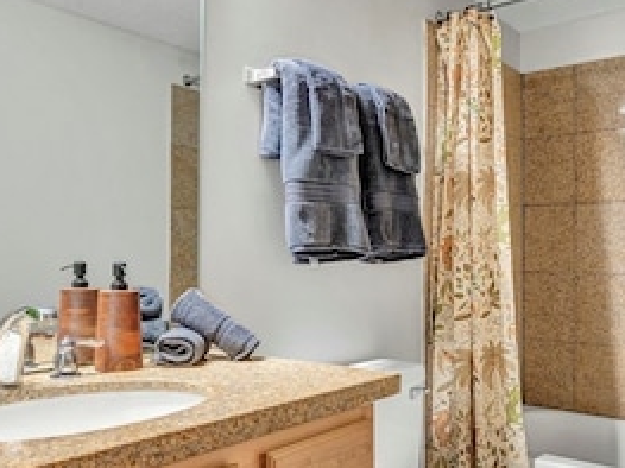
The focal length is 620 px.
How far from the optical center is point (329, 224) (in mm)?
1686

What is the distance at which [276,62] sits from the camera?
1.72 m

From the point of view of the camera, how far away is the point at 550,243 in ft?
9.58

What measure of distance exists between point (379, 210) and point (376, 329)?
1.68 feet

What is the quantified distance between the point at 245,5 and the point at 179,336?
0.94 m

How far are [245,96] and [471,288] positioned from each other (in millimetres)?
1170

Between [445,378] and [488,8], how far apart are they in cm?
147

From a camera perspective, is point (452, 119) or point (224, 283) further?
point (452, 119)

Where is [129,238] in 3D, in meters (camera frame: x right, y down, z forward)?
(-0.40, 0.01, 1.42)

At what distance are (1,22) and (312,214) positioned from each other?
2.62 ft

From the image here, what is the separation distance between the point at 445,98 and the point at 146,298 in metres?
1.53

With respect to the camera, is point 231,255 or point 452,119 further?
point 452,119

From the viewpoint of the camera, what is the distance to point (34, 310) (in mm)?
1208

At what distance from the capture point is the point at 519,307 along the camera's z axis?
298 cm

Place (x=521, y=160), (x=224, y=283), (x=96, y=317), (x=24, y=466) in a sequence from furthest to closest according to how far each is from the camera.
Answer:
(x=521, y=160), (x=224, y=283), (x=96, y=317), (x=24, y=466)

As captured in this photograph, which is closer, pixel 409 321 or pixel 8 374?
pixel 8 374

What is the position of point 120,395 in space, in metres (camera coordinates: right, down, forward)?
(-0.34, 0.30, 1.14)

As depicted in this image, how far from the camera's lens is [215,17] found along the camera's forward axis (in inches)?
65.2

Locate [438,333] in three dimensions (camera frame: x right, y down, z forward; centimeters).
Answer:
(50, 39, 236)

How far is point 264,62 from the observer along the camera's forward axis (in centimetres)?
180

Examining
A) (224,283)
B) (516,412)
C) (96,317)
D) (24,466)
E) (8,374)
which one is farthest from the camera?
(516,412)

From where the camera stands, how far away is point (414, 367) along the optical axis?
203 cm

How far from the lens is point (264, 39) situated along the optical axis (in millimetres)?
1797
